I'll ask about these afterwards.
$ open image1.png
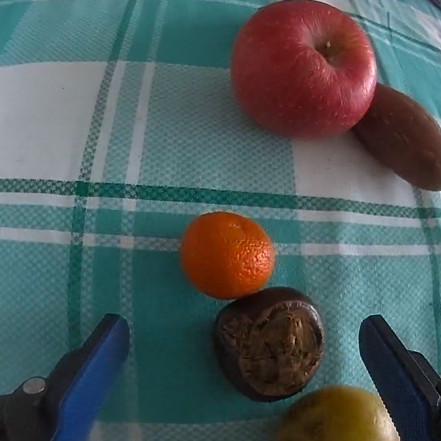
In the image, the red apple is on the right.
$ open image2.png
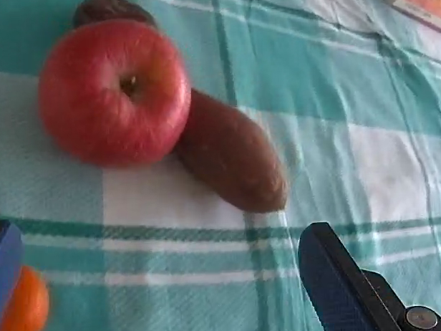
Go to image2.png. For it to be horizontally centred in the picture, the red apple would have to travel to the right.
